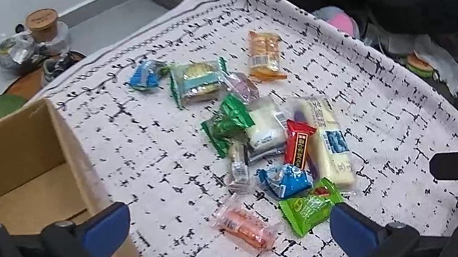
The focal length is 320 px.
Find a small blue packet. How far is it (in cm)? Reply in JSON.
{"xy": [143, 75], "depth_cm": 39.8}
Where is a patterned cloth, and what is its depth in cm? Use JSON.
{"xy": [155, 151], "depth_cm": 35.9}
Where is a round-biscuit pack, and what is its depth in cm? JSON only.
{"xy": [199, 82], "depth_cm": 39.7}
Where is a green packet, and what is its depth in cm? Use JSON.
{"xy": [310, 207], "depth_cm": 29.9}
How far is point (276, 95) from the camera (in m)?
0.416
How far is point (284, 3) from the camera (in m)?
0.493
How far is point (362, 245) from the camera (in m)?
0.104
